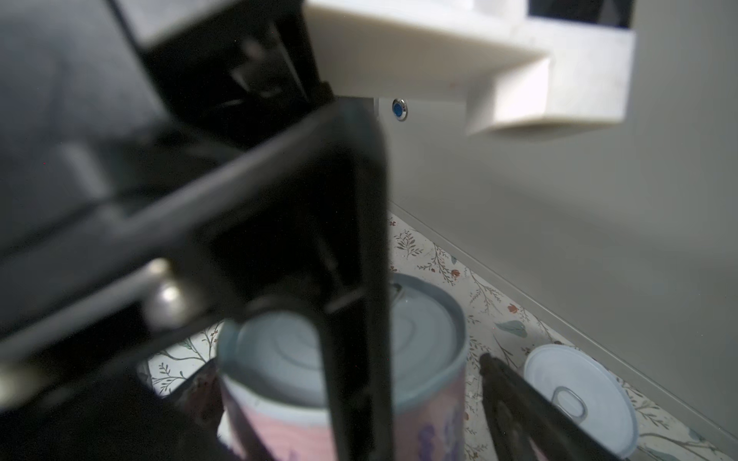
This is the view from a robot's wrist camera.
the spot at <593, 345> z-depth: 27 cm
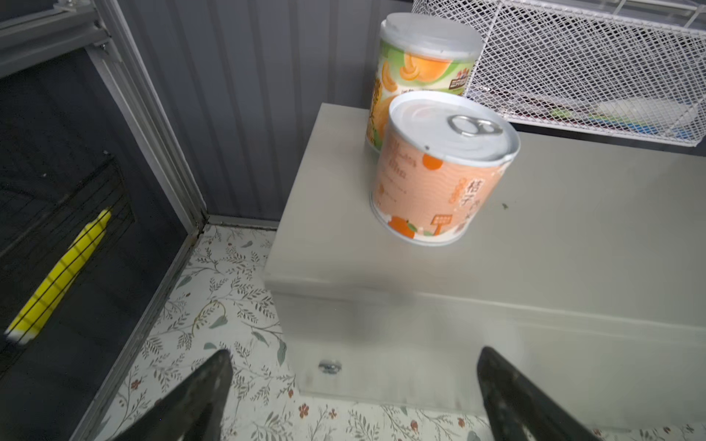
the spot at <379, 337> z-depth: 20 cm
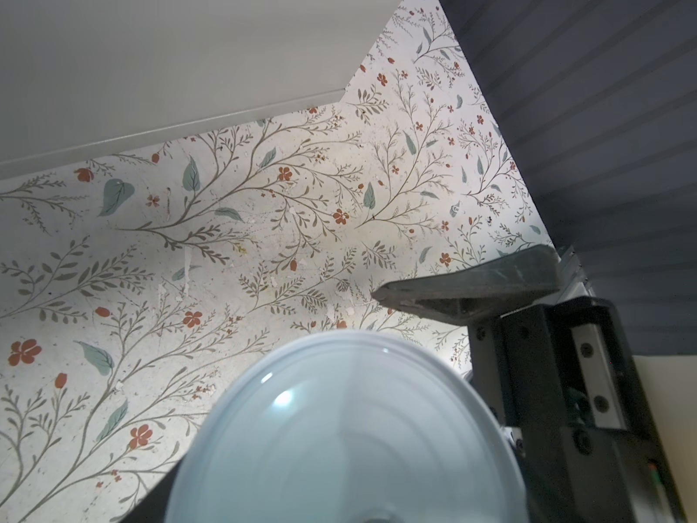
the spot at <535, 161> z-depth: 56 cm
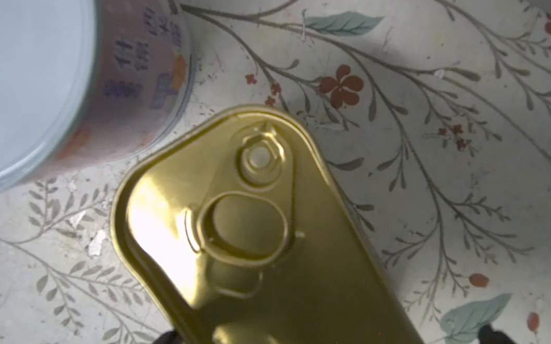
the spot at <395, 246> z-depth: 14 cm
